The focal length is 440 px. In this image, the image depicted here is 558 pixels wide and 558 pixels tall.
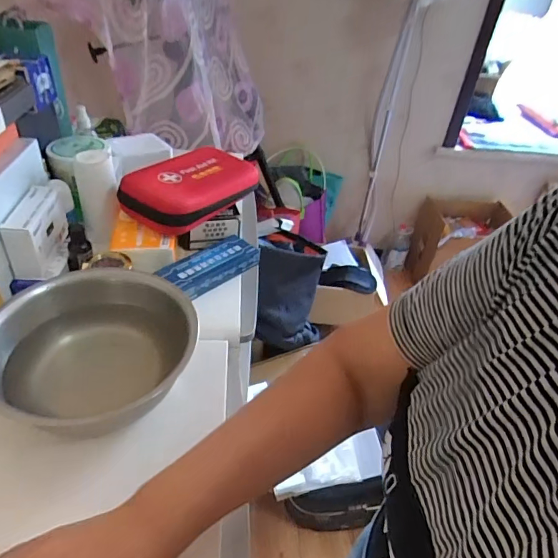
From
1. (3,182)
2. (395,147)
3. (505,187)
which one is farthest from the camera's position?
(505,187)

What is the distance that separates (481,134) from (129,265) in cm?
191.5

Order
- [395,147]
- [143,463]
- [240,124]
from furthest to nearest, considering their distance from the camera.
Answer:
[395,147]
[240,124]
[143,463]

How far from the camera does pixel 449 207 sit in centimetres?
212.9

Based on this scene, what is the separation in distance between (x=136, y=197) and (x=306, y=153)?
4.819ft

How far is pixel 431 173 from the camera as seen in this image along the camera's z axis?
2006mm

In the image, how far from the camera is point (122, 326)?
514 mm

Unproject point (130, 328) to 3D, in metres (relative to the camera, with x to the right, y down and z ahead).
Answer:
(-0.174, 0.058, 0.515)

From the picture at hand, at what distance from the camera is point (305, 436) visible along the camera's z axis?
1.223 ft

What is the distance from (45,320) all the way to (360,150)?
177.0 cm

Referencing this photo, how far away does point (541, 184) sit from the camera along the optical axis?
6.803 feet

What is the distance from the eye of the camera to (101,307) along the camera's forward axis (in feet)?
1.691

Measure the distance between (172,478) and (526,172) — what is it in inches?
87.49

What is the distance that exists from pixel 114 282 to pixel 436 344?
369 mm

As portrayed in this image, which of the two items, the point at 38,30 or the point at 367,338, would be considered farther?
the point at 38,30

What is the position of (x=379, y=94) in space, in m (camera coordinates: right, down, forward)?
(0.420, -0.774, 1.834)

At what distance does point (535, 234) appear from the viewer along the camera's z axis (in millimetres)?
275

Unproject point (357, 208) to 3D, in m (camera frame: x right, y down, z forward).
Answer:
(0.390, -0.351, 2.183)

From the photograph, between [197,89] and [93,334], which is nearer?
[93,334]

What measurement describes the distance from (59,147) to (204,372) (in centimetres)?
44.9

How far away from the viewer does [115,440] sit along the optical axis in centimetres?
45.4

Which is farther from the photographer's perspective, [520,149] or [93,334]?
[520,149]

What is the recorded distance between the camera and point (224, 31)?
1.189m
